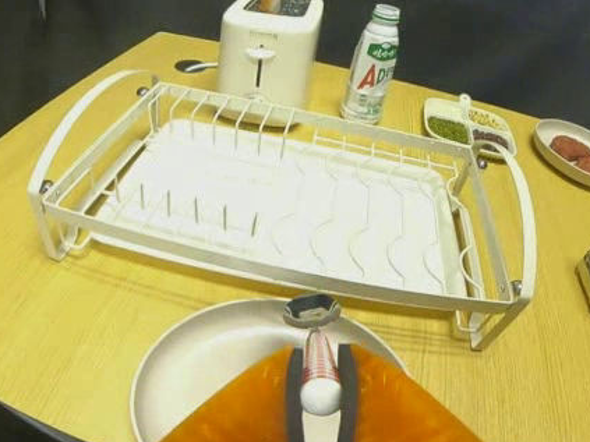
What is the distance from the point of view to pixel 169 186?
1.526 feet

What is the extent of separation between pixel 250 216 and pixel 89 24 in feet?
2.58

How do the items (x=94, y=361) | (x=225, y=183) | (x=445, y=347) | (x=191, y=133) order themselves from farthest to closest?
1. (x=191, y=133)
2. (x=225, y=183)
3. (x=445, y=347)
4. (x=94, y=361)

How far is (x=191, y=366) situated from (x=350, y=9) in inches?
33.18

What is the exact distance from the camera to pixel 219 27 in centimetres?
88.7

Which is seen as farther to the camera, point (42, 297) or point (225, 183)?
point (225, 183)

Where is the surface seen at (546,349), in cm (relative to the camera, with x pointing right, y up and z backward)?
(22.0, -13.9, -35.2)

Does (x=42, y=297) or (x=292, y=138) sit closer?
(x=42, y=297)

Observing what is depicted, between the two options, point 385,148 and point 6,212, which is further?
point 385,148

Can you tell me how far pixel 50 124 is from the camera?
52.4 cm

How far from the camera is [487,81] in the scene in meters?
0.91

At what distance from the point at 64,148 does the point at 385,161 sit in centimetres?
38.7

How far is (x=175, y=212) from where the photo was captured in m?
0.44

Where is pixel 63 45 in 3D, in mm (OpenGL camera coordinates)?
(-561, 457, -910)

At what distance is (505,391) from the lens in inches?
12.40

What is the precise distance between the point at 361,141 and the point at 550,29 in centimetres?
62.9

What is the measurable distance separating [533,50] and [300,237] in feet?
2.60

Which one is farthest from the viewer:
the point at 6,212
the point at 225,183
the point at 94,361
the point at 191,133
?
the point at 191,133

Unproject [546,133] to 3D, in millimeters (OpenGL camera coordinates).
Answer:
(428, 164, -684)

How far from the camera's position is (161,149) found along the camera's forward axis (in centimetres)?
50.9

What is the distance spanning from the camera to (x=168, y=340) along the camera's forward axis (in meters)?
0.29

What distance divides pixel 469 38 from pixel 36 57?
977mm

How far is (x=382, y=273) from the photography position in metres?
0.41
